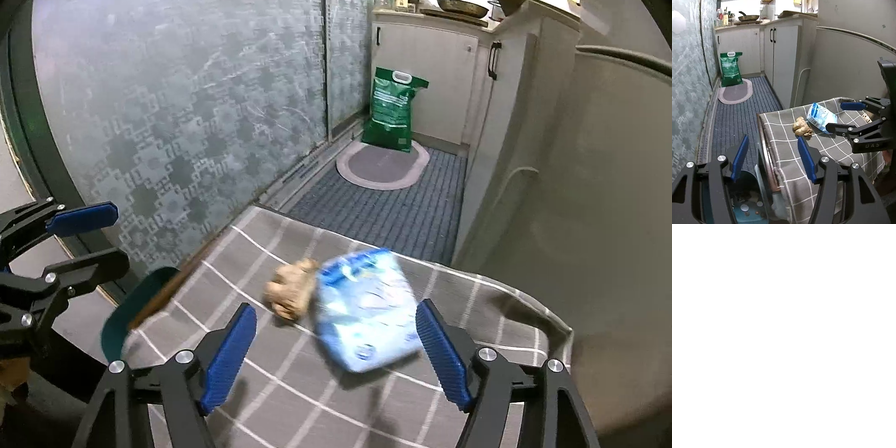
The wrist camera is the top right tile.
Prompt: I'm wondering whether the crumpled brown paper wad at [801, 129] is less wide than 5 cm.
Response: Yes

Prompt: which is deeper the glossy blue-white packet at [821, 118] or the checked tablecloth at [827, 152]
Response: The glossy blue-white packet

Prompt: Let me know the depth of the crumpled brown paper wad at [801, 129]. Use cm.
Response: Approximately 21.8 cm

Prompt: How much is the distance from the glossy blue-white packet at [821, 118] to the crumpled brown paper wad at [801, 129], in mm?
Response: Approximately 56 mm

